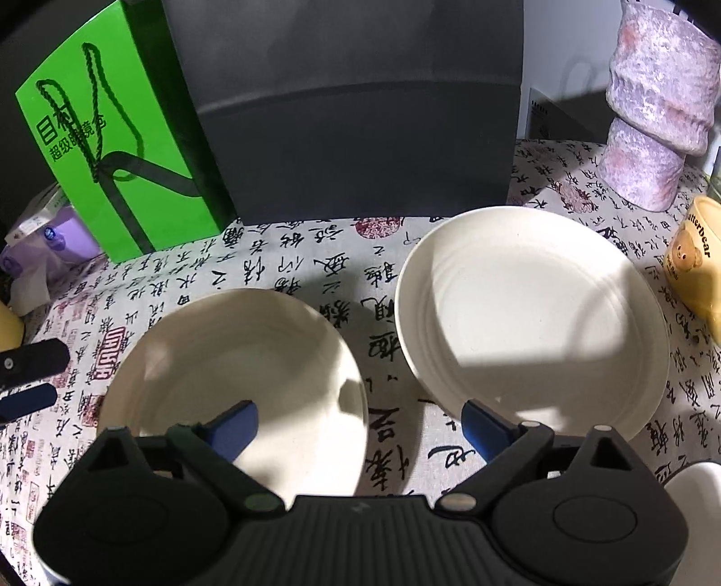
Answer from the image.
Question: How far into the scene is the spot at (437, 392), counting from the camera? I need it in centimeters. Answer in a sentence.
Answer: The spot at (437, 392) appears at a camera distance of 17.9 centimeters.

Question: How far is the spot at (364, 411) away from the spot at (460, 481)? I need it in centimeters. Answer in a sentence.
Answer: Measured in 3D, the distance from the spot at (364, 411) to the spot at (460, 481) is 6.9 centimeters.

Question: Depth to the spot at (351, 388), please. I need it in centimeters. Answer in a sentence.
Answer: The spot at (351, 388) is at a depth of 18.7 centimeters.

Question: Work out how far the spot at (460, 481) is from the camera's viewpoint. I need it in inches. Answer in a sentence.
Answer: In this image, the depth of the spot at (460, 481) is roughly 6.6 inches.

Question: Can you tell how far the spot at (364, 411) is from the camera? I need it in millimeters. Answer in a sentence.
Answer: In this image, the depth of the spot at (364, 411) is roughly 174 millimeters.

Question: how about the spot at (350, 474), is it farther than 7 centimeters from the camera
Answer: Yes

